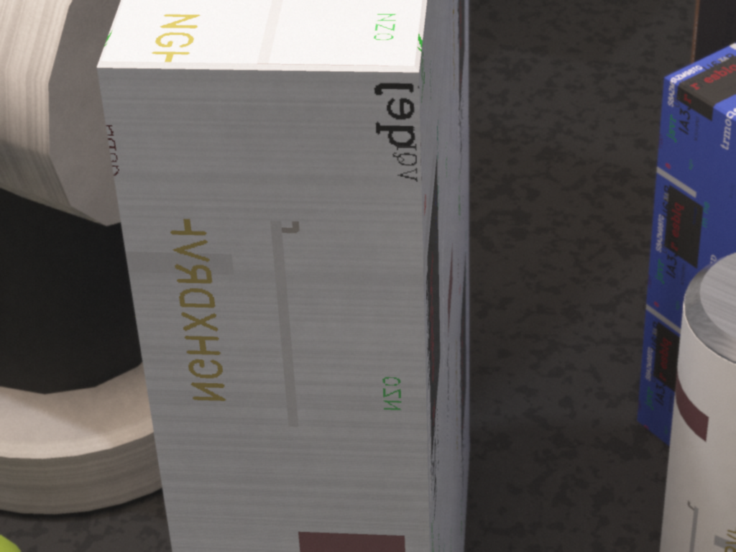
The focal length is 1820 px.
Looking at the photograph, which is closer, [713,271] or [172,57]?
[172,57]

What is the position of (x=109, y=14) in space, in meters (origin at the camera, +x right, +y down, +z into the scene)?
(-0.076, -0.076, 0.532)

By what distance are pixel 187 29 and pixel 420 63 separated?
0.042 metres

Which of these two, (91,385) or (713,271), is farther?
(91,385)

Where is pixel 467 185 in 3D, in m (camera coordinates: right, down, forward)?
(0.031, -0.028, 0.562)

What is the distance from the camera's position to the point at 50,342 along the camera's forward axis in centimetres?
61.6

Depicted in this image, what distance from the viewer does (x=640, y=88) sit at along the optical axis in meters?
0.824

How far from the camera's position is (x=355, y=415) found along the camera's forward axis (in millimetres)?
364

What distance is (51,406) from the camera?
24.62 inches

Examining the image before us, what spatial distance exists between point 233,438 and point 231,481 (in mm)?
13

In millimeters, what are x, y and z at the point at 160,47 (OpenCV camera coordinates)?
(-36, -40, 319)

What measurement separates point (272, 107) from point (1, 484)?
338 millimetres

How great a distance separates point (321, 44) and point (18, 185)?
0.253 metres

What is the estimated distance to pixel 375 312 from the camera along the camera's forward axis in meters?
0.346

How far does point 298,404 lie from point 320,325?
22mm

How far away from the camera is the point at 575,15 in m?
0.875

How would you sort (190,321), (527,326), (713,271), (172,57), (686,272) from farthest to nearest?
(527,326)
(686,272)
(713,271)
(190,321)
(172,57)

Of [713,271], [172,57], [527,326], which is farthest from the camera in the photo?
[527,326]

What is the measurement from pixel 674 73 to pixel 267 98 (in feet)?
0.898

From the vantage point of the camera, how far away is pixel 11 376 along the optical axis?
2.064 ft

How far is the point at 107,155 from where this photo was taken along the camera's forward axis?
0.553 meters

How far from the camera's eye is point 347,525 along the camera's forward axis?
0.385 meters

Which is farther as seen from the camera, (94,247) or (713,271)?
(94,247)
